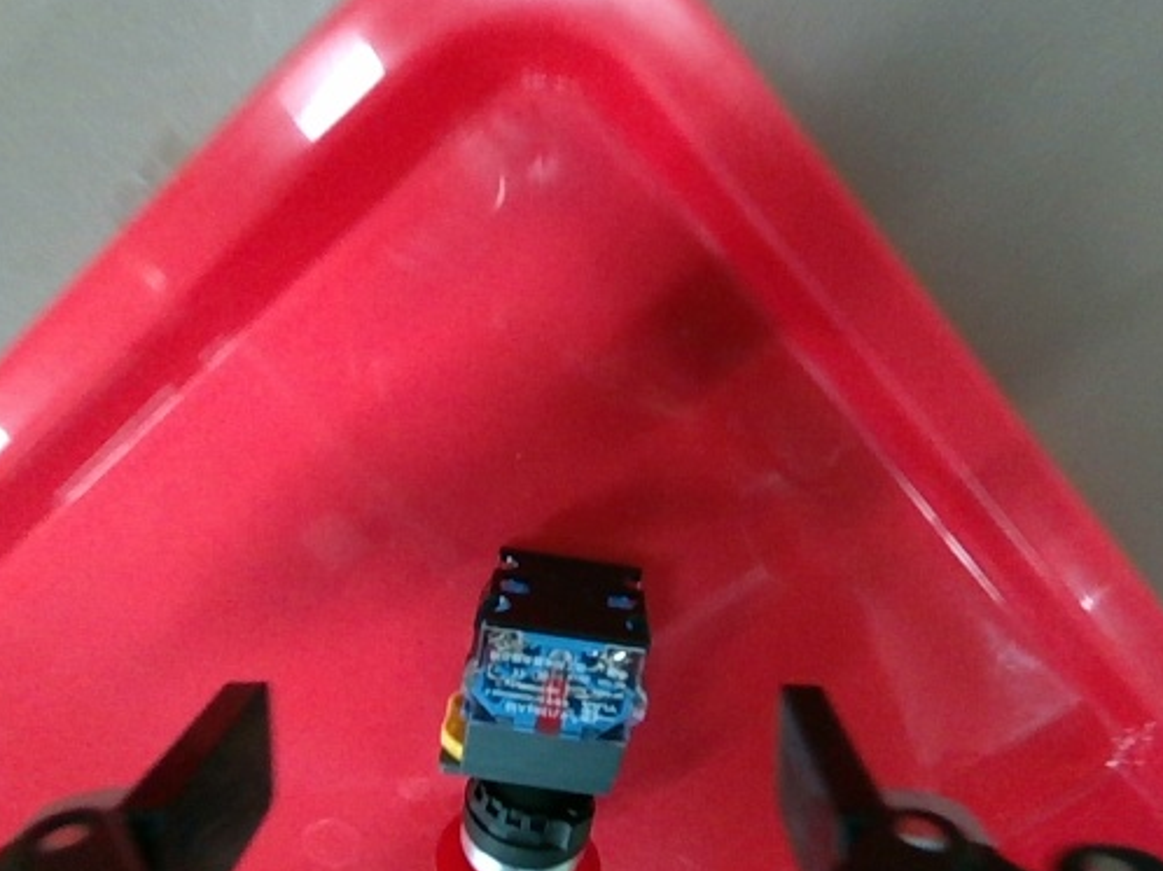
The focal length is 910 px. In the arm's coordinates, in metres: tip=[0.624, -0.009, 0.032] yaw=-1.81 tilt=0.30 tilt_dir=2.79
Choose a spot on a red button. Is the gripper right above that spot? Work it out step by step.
Red button: at (556, 697)
Where the gripper would land: (532, 666)
Error right in the image ≈ 0.005 m
Error up in the image ≈ -0.007 m
Image right, in the arm's axes = (cos(yaw), sin(yaw)) = (cos(-1.81), sin(-1.81)) = (-0.237, -0.972)
Image up, in the arm's axes = (-sin(yaw), cos(yaw)) = (0.972, -0.237)
Move = error right × image right + error up × image up = 0.005 × (-0.237, -0.972) + (-0.007) × (0.972, -0.237) = (-0.008, -0.003) m
New position = tip + move = (0.624, -0.009) + (-0.008, -0.003) = (0.616, -0.012) m
Distance to move = √((-0.008)² + (-0.003)²) = 0.009 m
Lined up (within 0.02 m)? 0.009 < 0.02, so yes
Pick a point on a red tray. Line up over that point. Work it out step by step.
Red tray: at (832, 335)
Where the gripper would land: (532, 666)
Error right in the image ≈ 0.056 m
Error up in the image ≈ 0.063 m
Image right, in the arm's axes = (cos(yaw), sin(yaw)) = (cos(-1.81), sin(-1.81)) = (-0.237, -0.972)
Image up, in the arm's axes = (-sin(yaw), cos(yaw)) = (0.972, -0.237)
Move = error right × image right + error up × image up = 0.056 × (-0.237, -0.972) + 0.063 × (0.972, -0.237) = (0.048, -0.069) m
New position = tip + move = (0.624, -0.009) + (0.048, -0.069) = (0.672, -0.078) m
Distance to move = √(0.048² + (-0.069)²) = 0.084 m
Lined up already (within 0.02 m)? 0.084 ≥ 0.02, so no
